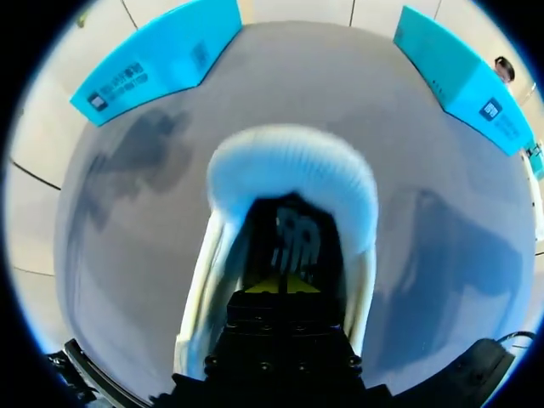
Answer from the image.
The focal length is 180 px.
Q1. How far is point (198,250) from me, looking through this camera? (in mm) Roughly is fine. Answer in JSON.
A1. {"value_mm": 147}

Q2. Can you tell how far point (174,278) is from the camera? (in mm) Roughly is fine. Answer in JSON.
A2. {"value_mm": 141}

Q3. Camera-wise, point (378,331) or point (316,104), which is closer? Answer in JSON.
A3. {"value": "point (378,331)"}

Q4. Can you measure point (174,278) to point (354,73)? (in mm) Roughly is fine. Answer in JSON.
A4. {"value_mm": 349}

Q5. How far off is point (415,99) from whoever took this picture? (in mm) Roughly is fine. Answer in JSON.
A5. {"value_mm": 183}

